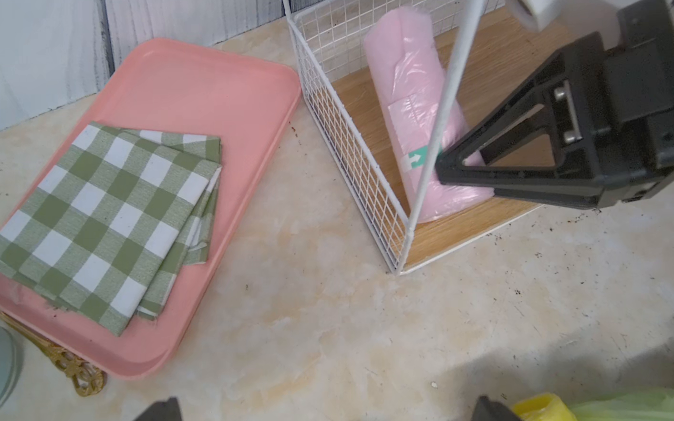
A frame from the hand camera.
Tell me the distance from the camera to the spot at x=256, y=413. A rough figure will do. Don't use digits.
Answer:
Two hundred seventeen millimetres.
Camera distance of the spot at x=368, y=291? A rough figure will do. Don't use digits.
Answer:
Two hundred forty-eight millimetres.
Camera distance of the spot at x=426, y=249? A rough figure will do. Don't use digits.
Answer:
Two hundred forty-seven millimetres.
what's the real distance the spot at x=441, y=74 to the spot at x=648, y=95
A rough figure will do. Don't use digits.
Answer:
One hundred nine millimetres.
The spot at x=648, y=95 — depth? A rough figure will do. Don't use digits.
Answer:
One hundred thirty-eight millimetres.
Distance from camera: which is greater, the spot at x=191, y=146 or the spot at x=608, y=80?
Answer:
The spot at x=191, y=146.
The spot at x=441, y=74 — depth? A rough figure will do. Don't use digits.
Answer:
Two hundred twenty-three millimetres.
How far is it from the spot at x=608, y=80 over to the spot at x=256, y=413? A rough figure will do. Don't use digits.
Answer:
Two hundred sixty-one millimetres.
